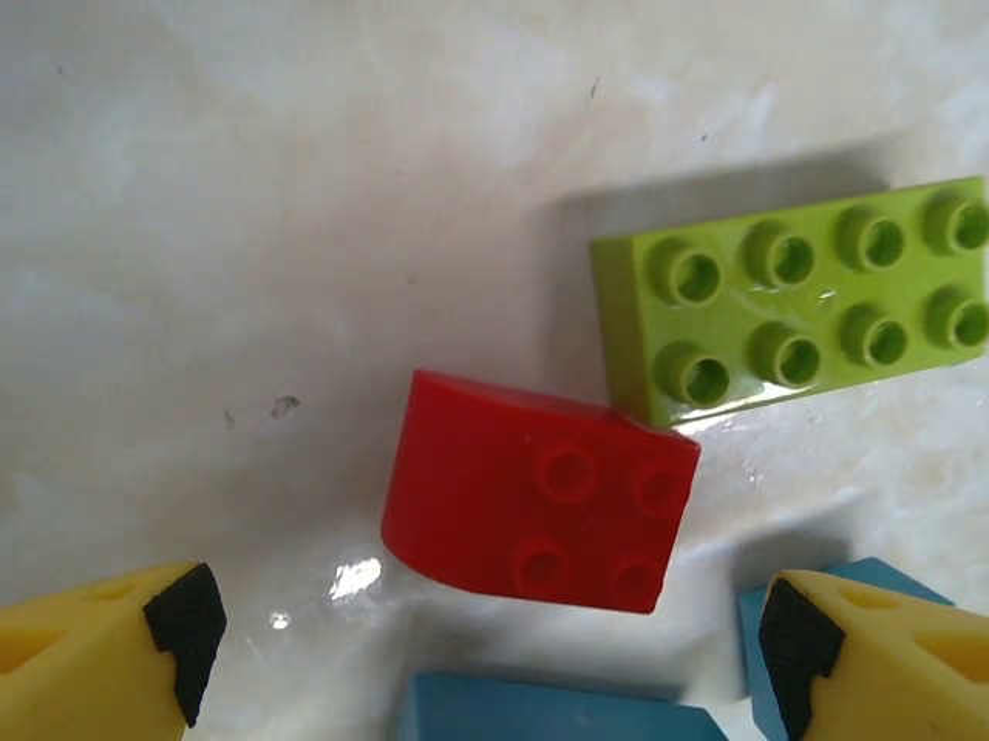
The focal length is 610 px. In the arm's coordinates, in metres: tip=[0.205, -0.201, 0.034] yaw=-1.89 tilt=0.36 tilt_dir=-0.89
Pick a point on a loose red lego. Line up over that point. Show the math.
Loose red lego: at (533, 502)
Going straight down, the gripper lands at: (485, 587)
Gap right in the picture ≈ 0.008 m
Gap up in the picture ≈ 0.014 m
Picture right, in the arm's axes = (cos(yaw), sin(yaw)) = (cos(-1.89), sin(-1.89)) = (-0.314, -0.949)
Picture up, in the arm's axes = (-sin(yaw), cos(yaw)) = (0.949, -0.314)
Move = gap right × picture right + gap up × picture up = 0.008 × (-0.314, -0.949) + 0.014 × (0.949, -0.314) = (0.011, -0.012) m
Target = tip + move = (0.205, -0.201) + (0.011, -0.012) = (0.216, -0.213) m
Distance to move = √(0.011² + (-0.012)²) = 0.016 m
Already lined up (within 0.02 m)? 0.016 < 0.02, so yes
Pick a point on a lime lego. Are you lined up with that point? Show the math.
Lime lego: at (796, 301)
Going straight down, the gripper lands at: (485, 587)
Gap right in the picture ≈ 0.051 m
Gap up in the picture ≈ 0.045 m
Picture right, in the arm's axes = (cos(yaw), sin(yaw)) = (cos(-1.89), sin(-1.89)) = (-0.314, -0.949)
Picture up, in the arm's axes = (-sin(yaw), cos(yaw)) = (0.949, -0.314)
Move = gap right × picture right + gap up × picture up = 0.051 × (-0.314, -0.949) + 0.045 × (0.949, -0.314) = (0.027, -0.063) m
Target = tip + move = (0.205, -0.201) + (0.027, -0.063) = (0.232, -0.264) m
Distance to move = √(0.027² + (-0.063)²) = 0.069 m
Lined up (within 0.02 m)? 0.069 ≥ 0.02, so no
